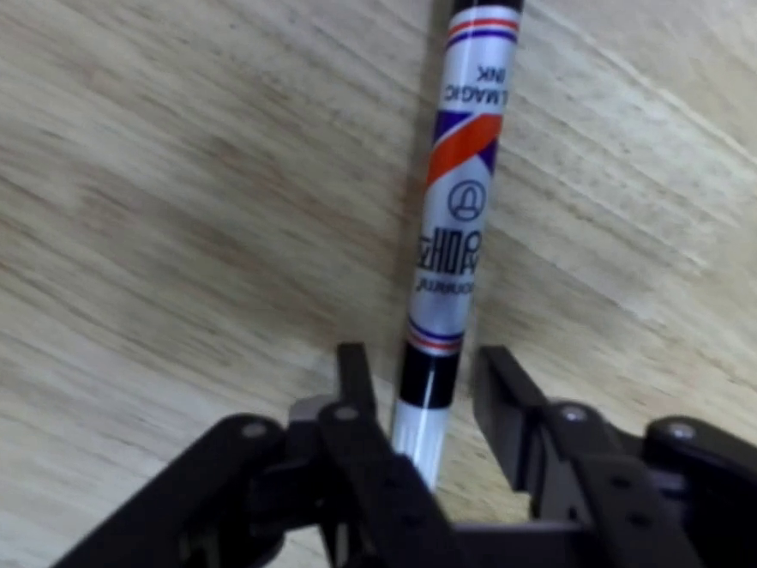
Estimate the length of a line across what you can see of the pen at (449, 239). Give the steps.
Real span ≈ 1.4 cm
Endpoints: (420, 234), (479, 244)
Apparent span = √((479 − 420)² + (244 − 234)²) = 60 px
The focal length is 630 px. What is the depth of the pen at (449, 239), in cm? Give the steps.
Depth = focal length × real span ÷ apparent span = 630 × 1.4 ÷ 60 = 14.7 cm
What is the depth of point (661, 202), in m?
0.167
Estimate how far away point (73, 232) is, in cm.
15.6
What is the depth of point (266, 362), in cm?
17.1
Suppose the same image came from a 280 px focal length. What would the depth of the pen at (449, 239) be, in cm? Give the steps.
Depth = focal length × real span ÷ apparent span = 280 × 1.4 ÷ 60 = 6.5 cm
